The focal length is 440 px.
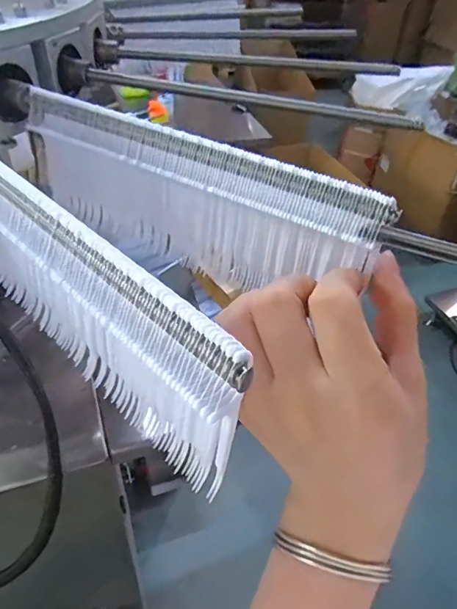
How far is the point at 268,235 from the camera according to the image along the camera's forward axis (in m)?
0.224

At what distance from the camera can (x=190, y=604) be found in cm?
112.0

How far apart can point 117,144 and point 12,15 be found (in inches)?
4.44

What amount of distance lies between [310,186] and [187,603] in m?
1.234

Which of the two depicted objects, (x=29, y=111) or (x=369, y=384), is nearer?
(x=369, y=384)

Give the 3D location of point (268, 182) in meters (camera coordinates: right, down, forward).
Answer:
(0.018, -0.056, 0.205)

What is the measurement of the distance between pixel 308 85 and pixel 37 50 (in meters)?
2.479

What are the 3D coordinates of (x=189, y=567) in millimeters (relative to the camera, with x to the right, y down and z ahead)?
(-101, 690, 1161)

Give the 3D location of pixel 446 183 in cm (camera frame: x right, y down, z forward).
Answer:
(106.3, -59.3, 216.5)

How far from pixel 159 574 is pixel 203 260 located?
1136 mm

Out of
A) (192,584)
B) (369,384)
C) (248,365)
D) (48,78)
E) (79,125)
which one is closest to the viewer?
(248,365)

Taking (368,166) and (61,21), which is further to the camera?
(368,166)

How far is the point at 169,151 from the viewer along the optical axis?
0.733 ft

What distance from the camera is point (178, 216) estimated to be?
0.246m

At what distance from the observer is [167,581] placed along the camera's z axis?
1124 mm

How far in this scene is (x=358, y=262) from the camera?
0.206 m

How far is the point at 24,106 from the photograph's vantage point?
25.3cm

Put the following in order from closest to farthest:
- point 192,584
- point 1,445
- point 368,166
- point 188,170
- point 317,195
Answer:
point 317,195 < point 188,170 < point 1,445 < point 192,584 < point 368,166

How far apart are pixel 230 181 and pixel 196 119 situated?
2132 mm

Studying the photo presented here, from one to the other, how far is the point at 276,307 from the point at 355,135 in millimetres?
2595

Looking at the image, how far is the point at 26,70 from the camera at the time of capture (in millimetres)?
263

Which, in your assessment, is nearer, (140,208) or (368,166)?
(140,208)

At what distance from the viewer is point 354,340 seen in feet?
0.546
